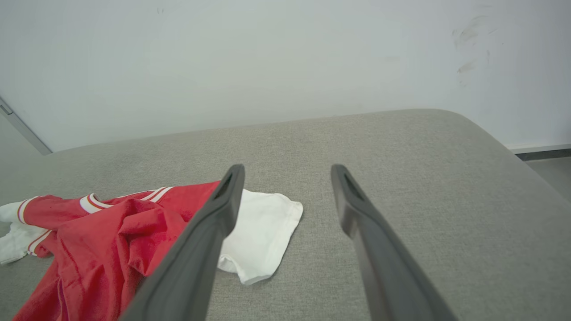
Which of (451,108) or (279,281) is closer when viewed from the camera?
(279,281)

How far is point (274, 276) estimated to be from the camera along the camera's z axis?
22.8 centimetres

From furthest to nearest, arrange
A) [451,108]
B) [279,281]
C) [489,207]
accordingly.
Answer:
[451,108] → [489,207] → [279,281]

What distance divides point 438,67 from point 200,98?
65.8 centimetres

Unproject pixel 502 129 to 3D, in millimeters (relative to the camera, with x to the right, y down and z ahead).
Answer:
(706, -91, 671)

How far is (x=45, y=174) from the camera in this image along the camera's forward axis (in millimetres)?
462

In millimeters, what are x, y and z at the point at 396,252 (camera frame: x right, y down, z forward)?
(35, 29, 67)

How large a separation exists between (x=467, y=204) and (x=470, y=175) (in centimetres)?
6.0

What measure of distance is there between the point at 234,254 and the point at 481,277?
0.25 m

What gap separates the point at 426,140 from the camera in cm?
37.1

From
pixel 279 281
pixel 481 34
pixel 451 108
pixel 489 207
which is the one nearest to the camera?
pixel 279 281

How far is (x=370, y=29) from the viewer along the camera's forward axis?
515 mm

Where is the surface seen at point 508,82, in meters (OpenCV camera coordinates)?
(0.635, -0.213, 0.580)

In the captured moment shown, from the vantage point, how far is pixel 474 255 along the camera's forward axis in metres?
0.22

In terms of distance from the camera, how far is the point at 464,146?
13.89 inches

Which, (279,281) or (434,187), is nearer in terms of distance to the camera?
(279,281)

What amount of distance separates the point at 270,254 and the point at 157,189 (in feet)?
0.75

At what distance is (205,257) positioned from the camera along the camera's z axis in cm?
6.5

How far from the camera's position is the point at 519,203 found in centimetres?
25.9

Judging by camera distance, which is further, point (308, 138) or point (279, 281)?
point (308, 138)

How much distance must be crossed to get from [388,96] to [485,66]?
26.1 centimetres

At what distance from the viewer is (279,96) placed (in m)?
0.62

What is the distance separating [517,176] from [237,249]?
1.305ft
